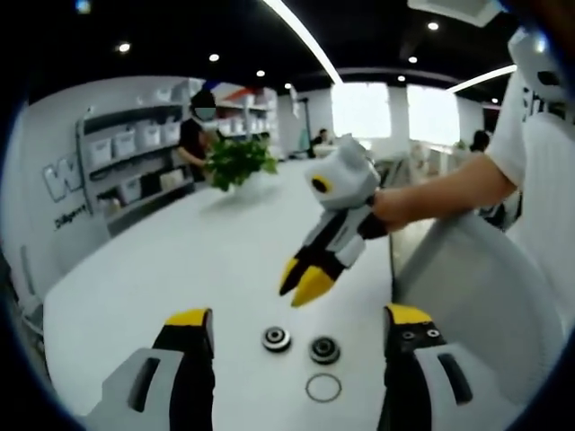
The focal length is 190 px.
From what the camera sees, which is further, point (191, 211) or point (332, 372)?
point (191, 211)

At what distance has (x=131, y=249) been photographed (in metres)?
0.547

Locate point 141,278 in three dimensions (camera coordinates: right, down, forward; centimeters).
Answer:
(-42.4, 16.0, 39.0)

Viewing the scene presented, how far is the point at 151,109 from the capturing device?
1482 millimetres

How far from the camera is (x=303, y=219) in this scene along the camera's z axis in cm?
62.9

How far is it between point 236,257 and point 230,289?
12.0 cm

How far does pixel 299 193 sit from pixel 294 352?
73.4 cm

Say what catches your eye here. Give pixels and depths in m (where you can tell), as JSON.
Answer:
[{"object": "loose black rubber ring", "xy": [323, 388]}, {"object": "potted plant", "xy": [238, 161], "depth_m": 0.762}]

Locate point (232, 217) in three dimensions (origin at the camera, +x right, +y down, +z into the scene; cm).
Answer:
(-23.7, -1.4, 71.1)

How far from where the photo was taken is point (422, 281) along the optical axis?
0.865ft

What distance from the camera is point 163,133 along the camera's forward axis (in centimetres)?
168.9

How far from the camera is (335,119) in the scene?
14.788 ft

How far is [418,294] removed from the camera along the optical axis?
0.261m

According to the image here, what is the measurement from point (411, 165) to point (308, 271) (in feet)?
3.665

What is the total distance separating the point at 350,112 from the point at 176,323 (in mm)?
5331

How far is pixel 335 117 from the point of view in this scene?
14.659ft

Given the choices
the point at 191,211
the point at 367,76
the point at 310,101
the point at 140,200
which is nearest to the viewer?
the point at 191,211

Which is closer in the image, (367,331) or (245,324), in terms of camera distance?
(367,331)
